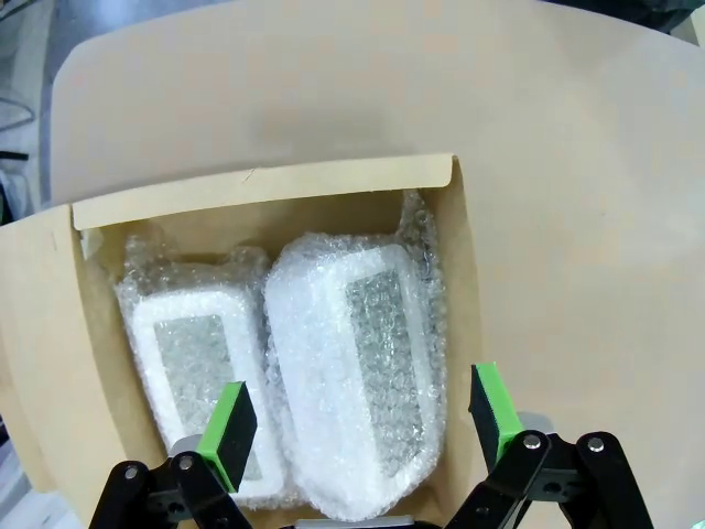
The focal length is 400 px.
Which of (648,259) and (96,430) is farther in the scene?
(648,259)

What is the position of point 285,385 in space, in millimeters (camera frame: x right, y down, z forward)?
(-35, 57, 193)

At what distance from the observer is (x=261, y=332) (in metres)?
0.207

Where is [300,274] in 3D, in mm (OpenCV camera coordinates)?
(-25, 2, 177)

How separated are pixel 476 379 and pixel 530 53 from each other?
0.230 m

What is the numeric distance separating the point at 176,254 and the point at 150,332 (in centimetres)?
6.7

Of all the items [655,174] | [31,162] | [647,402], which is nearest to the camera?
[655,174]

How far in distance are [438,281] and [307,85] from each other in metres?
0.148

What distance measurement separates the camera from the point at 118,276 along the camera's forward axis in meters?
0.198

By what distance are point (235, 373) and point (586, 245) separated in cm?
24.9

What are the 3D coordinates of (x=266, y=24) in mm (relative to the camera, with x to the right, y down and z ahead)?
(-60, -163, 227)

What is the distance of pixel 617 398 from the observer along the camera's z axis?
0.918 ft

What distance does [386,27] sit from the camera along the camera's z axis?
229 mm

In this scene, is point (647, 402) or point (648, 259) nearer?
point (648, 259)

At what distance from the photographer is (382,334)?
0.190 m

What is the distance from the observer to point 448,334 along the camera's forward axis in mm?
197

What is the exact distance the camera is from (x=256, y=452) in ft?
0.698

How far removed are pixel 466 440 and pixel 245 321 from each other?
132 millimetres

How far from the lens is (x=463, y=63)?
234mm

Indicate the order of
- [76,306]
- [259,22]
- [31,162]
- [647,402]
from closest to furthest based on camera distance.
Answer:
1. [76,306]
2. [259,22]
3. [647,402]
4. [31,162]

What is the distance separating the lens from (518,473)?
0.270 feet

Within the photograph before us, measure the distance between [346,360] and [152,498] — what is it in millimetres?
112
